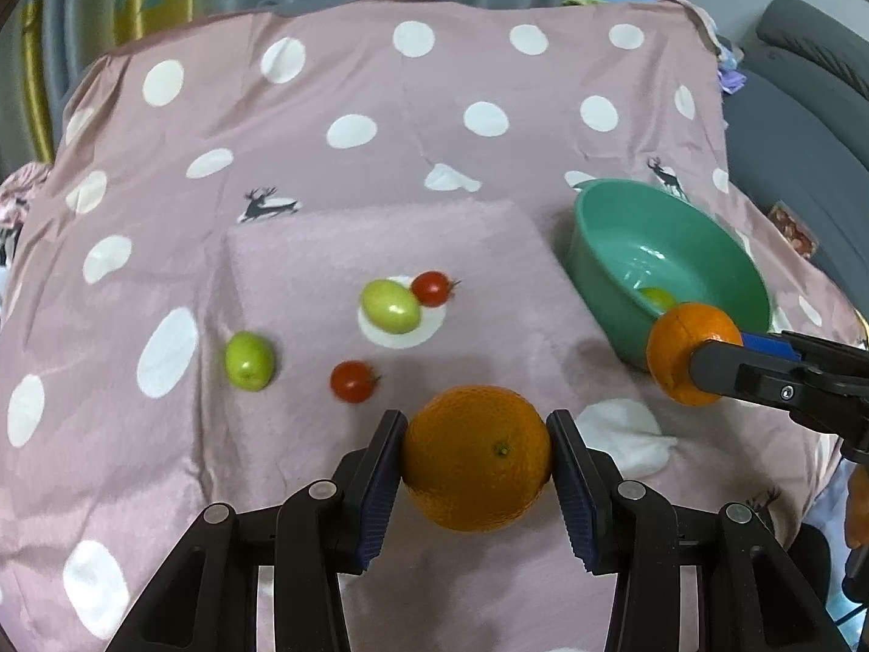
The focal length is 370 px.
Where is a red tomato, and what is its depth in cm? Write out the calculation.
Position in the image: (354, 379)
Edges: (343, 401), (362, 361)
Apparent span = √((362 - 343)² + (401 - 361)²) = 44 px
True span ≈ 2.8 cm
Depth = focal length · true span / apparent span = 370 · 2.8 / 44 = 23.5 cm
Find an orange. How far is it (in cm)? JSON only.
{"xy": [476, 454], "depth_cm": 9.1}
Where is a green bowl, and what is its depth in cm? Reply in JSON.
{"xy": [638, 236], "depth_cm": 37.4}
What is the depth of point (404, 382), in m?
0.247
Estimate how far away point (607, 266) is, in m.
0.242
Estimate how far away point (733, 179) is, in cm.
61.2
